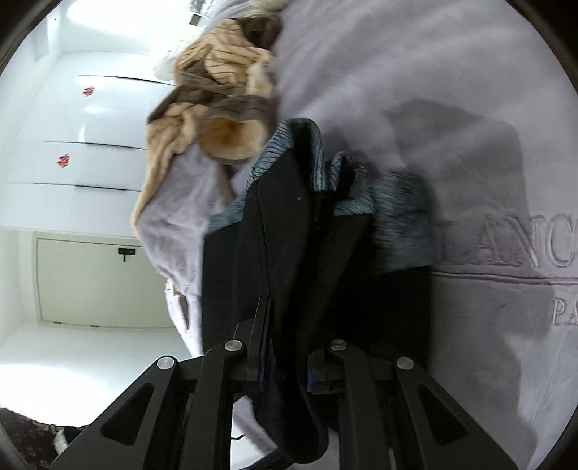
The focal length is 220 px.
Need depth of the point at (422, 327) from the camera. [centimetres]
9.6cm
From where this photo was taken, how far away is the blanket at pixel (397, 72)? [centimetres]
9.3cm
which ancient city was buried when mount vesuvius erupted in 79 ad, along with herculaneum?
pompeii
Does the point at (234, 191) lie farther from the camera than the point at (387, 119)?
yes
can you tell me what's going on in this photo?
a black gripper is reaching toward a bunched-up piece of dark cloth on grey quilted bedding, with animal-print fabric and white furniture or walls around it.
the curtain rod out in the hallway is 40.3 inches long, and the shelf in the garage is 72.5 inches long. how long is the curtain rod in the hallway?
the curtain rod in the hallway is 40.3 inches long.
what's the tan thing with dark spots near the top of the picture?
a piece of animal-print fabric
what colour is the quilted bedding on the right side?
it's a greyish colour with a slight purple tint.
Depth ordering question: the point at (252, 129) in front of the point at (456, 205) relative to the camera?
no
